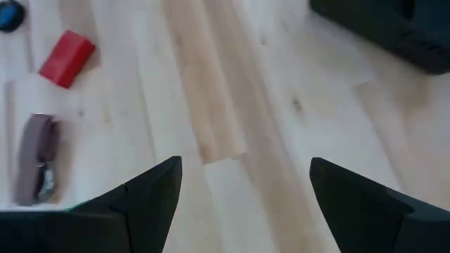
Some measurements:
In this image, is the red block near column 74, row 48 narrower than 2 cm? no
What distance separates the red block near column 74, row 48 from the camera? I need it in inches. about 10.1 in
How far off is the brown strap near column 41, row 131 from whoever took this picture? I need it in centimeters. about 23.1 cm
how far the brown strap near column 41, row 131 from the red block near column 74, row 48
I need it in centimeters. about 9.7 cm
